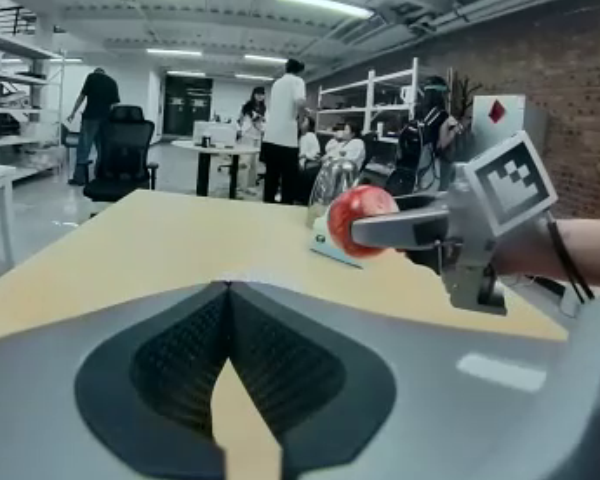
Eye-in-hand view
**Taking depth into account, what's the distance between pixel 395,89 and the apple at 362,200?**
Approximately 4.12 m.

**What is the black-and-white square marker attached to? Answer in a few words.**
The hand-held gripper on the right

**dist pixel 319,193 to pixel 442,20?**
Approximately 3.39 m.

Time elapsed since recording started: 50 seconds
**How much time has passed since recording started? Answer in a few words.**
50 seconds

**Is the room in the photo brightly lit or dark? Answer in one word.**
Bright

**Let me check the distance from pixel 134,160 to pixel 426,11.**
Approximately 4.00 m.

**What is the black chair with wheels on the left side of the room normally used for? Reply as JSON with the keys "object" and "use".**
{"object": "office chair", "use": "sitting on"}

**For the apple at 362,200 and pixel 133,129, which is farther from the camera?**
Pixel 133,129.

